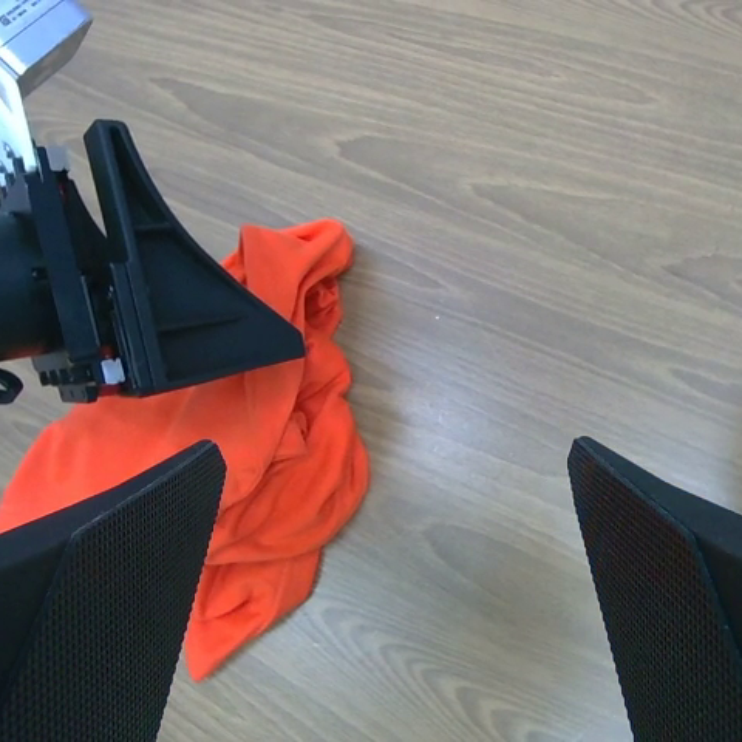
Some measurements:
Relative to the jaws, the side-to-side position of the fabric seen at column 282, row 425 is 6.4 cm to the left.
